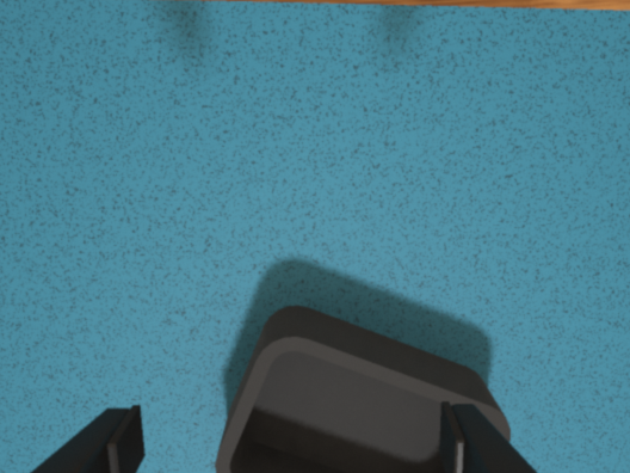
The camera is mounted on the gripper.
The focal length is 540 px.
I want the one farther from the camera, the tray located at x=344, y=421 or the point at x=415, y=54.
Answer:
the tray located at x=344, y=421
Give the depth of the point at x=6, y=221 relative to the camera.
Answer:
0.266 meters
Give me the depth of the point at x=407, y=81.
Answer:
0.250 meters
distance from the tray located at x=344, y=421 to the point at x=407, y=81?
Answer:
0.178 meters
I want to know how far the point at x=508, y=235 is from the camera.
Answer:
0.268 meters
